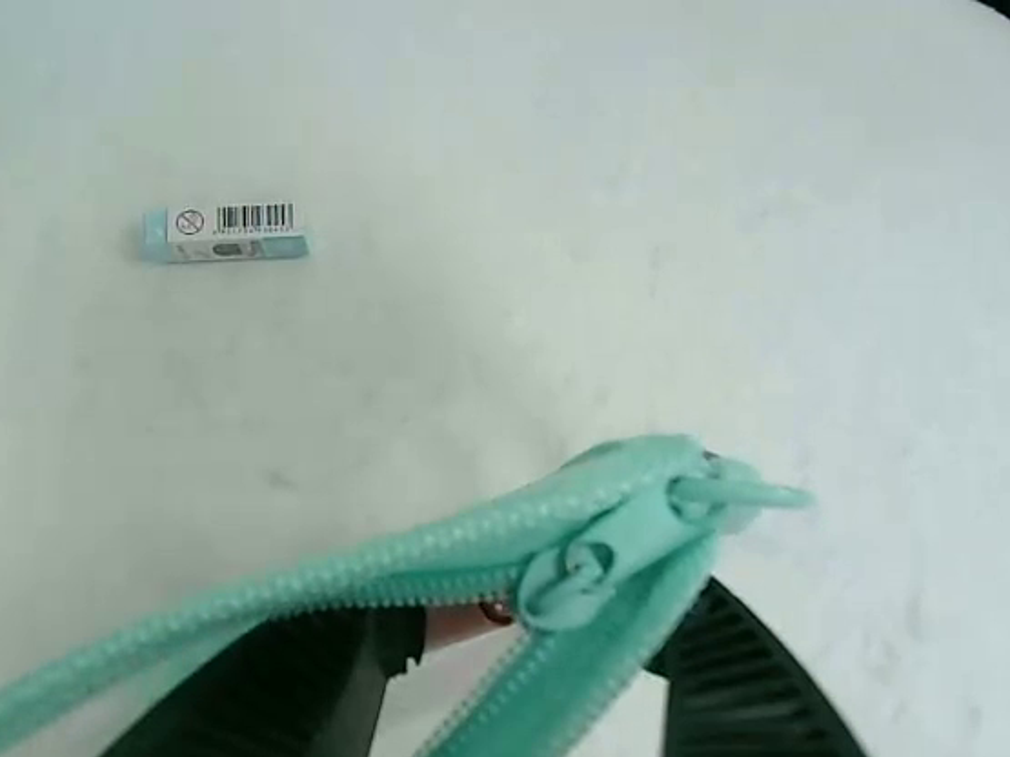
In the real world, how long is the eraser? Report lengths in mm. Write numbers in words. Fifty-five millimetres
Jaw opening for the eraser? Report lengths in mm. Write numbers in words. Twenty millimetres
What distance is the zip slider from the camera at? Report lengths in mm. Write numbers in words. One hundred three millimetres
